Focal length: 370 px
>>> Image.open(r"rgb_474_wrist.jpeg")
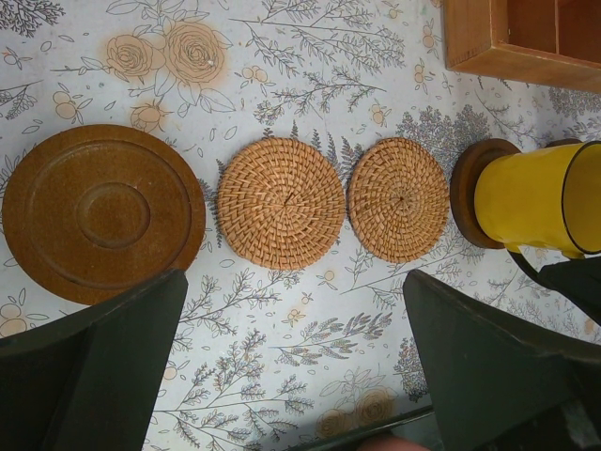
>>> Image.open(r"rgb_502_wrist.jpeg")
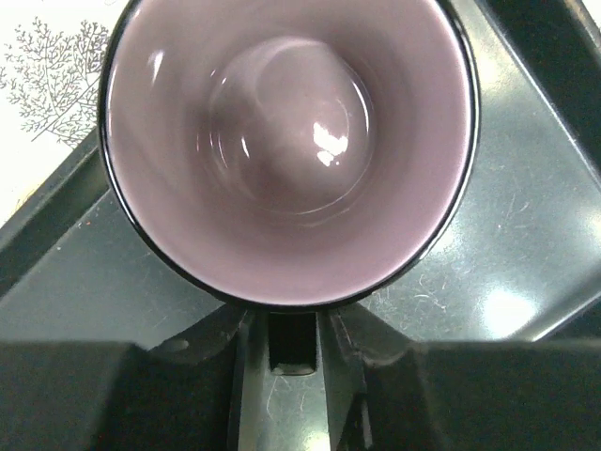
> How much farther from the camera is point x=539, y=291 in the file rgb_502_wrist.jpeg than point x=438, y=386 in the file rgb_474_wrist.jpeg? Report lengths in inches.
3
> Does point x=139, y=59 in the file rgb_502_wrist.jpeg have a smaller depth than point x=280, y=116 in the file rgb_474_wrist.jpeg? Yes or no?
yes
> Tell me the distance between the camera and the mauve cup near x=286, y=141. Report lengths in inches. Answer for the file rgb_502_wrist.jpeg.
6
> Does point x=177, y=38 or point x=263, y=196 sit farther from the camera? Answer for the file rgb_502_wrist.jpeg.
point x=263, y=196
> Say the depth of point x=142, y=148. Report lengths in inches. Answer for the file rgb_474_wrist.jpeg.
9
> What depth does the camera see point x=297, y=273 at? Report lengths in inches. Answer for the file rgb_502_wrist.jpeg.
4
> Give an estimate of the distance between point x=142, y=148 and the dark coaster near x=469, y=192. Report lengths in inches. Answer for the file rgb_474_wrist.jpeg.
11
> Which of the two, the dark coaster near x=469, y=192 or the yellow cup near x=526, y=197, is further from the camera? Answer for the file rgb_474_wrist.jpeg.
dark coaster
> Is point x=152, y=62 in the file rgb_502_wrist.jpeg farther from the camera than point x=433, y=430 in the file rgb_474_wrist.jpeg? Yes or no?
no
